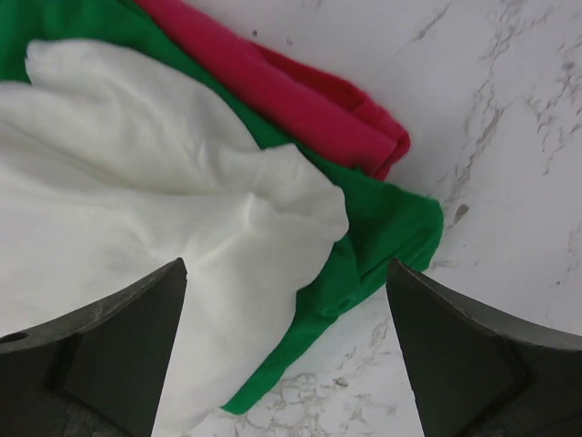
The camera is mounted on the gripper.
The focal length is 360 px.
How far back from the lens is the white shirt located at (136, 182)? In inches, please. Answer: 6.6
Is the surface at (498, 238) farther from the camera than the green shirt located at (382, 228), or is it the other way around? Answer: surface at (498, 238)
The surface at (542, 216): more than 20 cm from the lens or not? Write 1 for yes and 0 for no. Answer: 1
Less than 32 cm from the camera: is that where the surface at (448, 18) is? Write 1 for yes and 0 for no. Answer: 1
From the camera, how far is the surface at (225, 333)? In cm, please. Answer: 19.2
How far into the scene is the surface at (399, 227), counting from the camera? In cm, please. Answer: 20.6
